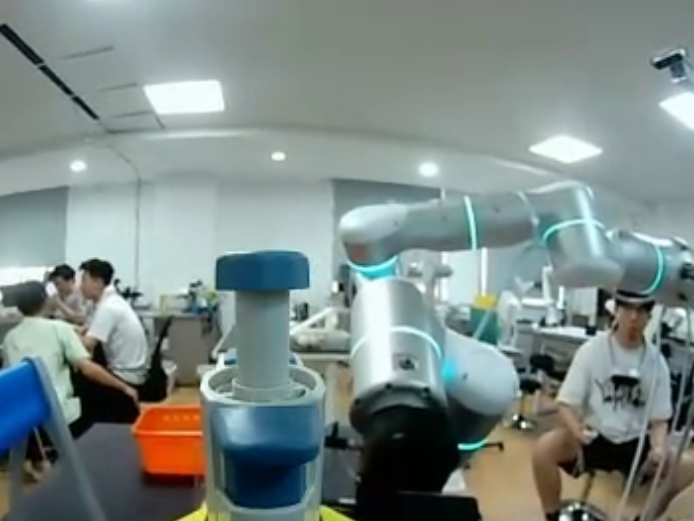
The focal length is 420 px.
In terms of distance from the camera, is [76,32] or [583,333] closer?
[76,32]

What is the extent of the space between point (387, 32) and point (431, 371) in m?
2.569

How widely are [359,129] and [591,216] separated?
384.5cm

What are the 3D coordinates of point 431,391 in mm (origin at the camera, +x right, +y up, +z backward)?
(77, -111, -355)

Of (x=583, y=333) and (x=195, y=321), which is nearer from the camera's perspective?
(x=583, y=333)

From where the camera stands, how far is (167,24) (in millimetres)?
2077

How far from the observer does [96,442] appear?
712 mm

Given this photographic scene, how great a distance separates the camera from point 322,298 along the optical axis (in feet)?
18.958

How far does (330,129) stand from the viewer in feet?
13.781

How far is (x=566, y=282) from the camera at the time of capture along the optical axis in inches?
27.87

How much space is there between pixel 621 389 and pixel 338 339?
1498 mm

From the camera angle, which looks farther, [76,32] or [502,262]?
[502,262]

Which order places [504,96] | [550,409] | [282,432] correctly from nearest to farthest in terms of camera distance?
[282,432] → [504,96] → [550,409]

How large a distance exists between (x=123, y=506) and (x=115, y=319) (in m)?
2.068

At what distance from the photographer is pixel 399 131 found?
4.281 meters

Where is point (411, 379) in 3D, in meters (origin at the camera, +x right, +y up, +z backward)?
(0.060, -0.104, -0.367)

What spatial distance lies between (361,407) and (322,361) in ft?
5.622

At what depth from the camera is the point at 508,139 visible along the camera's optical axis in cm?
415.8

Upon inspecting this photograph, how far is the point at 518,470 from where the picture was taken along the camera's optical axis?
92.24 inches

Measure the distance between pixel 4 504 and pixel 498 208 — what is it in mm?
2430

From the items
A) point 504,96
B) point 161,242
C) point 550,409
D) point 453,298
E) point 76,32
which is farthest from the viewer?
point 453,298

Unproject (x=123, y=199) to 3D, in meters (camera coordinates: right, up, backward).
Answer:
(-2.980, 0.973, -5.202)

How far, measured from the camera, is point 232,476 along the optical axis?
2.80 inches
